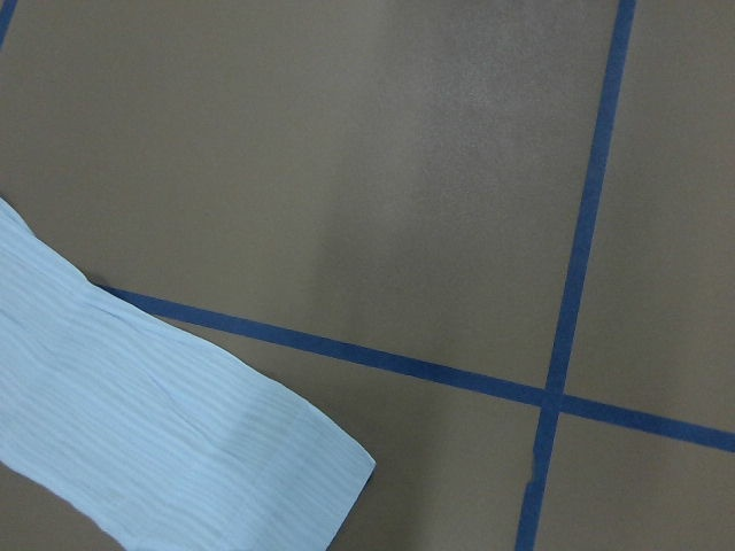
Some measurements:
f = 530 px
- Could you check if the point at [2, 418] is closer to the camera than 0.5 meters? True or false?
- True
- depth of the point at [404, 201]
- 0.314 meters
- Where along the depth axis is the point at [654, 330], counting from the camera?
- 0.291 meters
